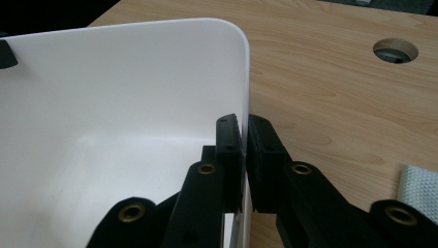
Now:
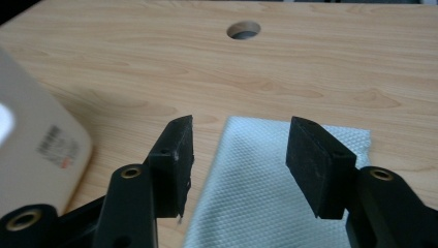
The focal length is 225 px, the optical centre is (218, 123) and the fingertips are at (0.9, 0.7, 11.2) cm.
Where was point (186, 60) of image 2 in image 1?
[330, 79]
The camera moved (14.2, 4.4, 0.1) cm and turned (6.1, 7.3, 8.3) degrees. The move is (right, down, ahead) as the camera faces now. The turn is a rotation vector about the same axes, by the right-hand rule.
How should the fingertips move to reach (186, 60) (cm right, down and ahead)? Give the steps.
Same point in image 1: (330, 79)
Lens distortion: small
Corrected for the turn = (330, 79) rotated by (-6.1, -7.3, -8.3) degrees = (289, 92)
Disparity in x = 289 - 186 = 103 px
Pixels from centre = 289 - 218 = 71 px
Depth = (focal length * move right - pixels from centre * move ahead) / disparity = (225 * 14.2 - 71 * 0.1) / 103 = (3195 - 7.1) / 103 = 3187.9 / 103 = 31.0 cm
Right of the camera = (x - centre x) * depth / focal length = (186 - 218) * 31.0 / 225 = -4.4 cm
Down from the camera = (y - centre y) * depth / focal length = (60 - 123) * 31.0 / 225 = -8.7 cm
From the fingertips = (right, down, depth) - fingertips = (-4.4, -8.7, 31.0) - (0.9, 0.7, 11.2) = (-5.3, -9.4, 19.8) cm
If I closed now, would that point be between the fingertips? no
